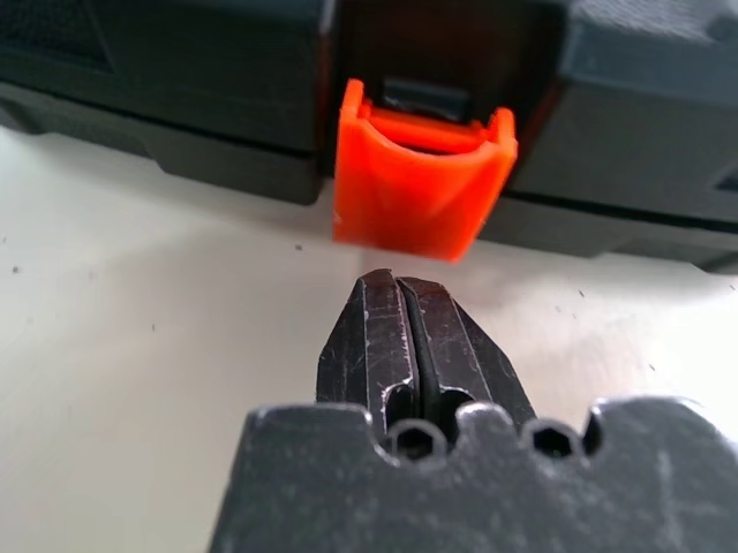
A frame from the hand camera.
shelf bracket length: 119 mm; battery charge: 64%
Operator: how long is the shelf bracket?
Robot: the shelf bracket is 119 mm long.
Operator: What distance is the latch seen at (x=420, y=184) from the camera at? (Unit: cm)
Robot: 7.8 cm
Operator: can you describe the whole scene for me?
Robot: a dark gripper with scratched, tapered fingers points at an orange-red plastic latch on the side of a black plastic case. the case sits on a pale surface with a few small dark specks scattered on it.
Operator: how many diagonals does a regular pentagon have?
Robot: a regular pentagon has five diagonals.
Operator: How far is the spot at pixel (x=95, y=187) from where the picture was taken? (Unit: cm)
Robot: 11.7 cm
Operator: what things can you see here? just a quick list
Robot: a black case, an orange-red latch, a dark gripper, a pale surface
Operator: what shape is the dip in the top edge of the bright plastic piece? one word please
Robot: curved
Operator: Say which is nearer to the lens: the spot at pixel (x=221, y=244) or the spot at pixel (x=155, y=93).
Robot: The spot at pixel (x=155, y=93)
